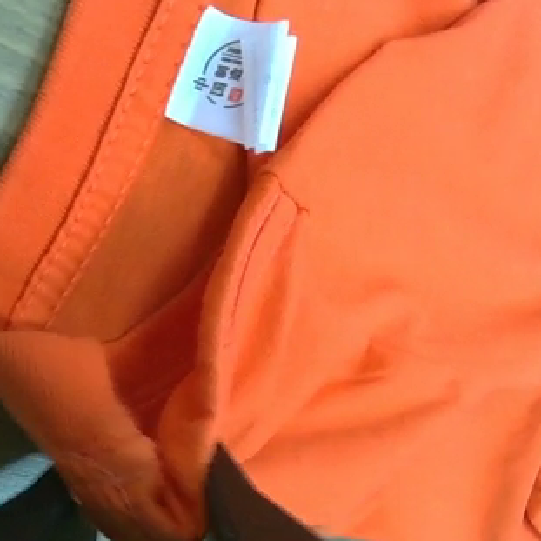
[INFO] the fabric depth estimate: 9 inches
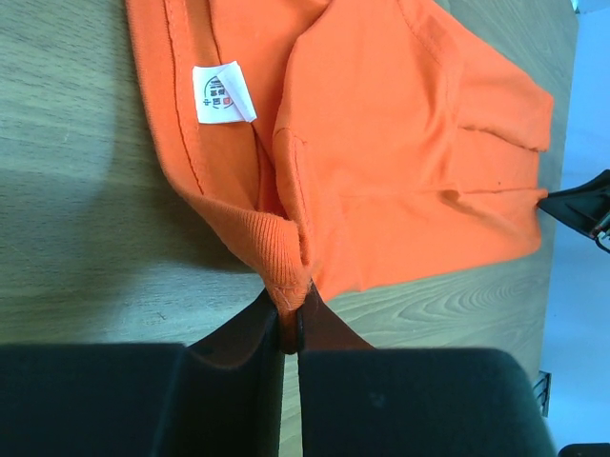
[INFO] the small white label depth estimate: 7 inches
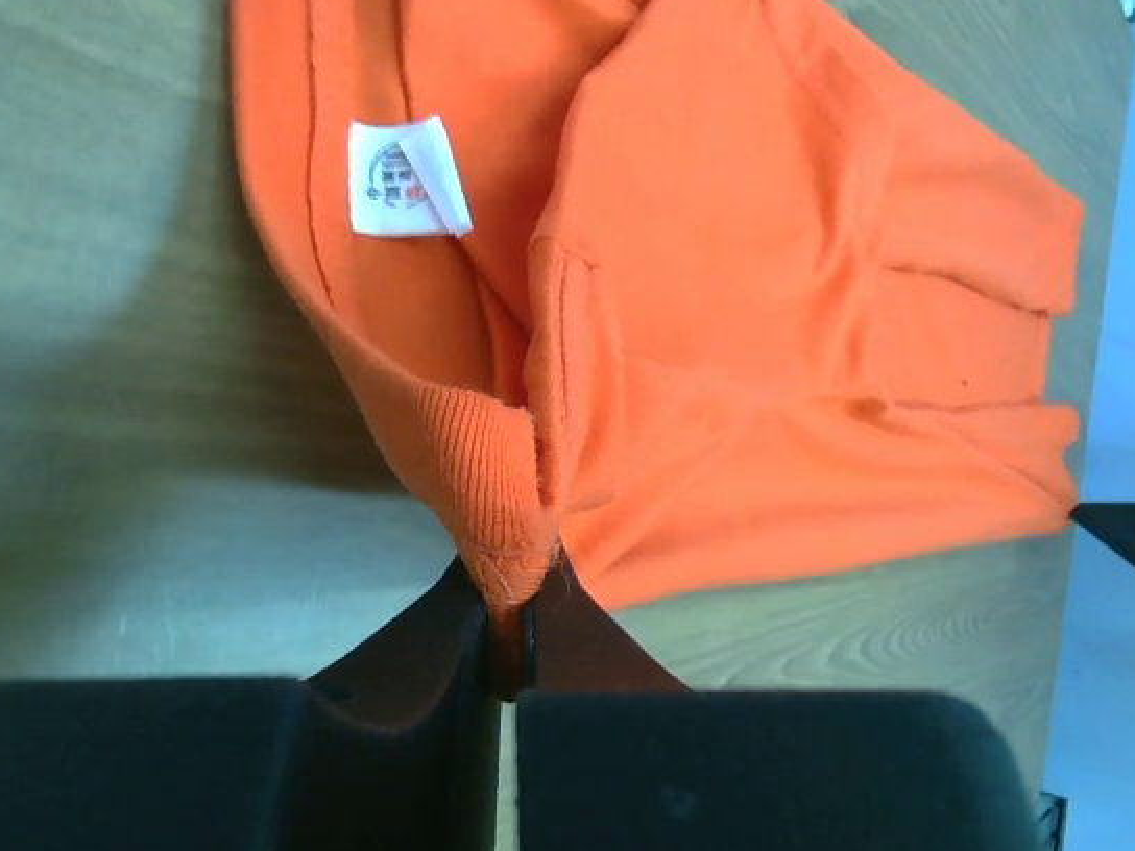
[INFO] the fabric depth estimate: 11 inches
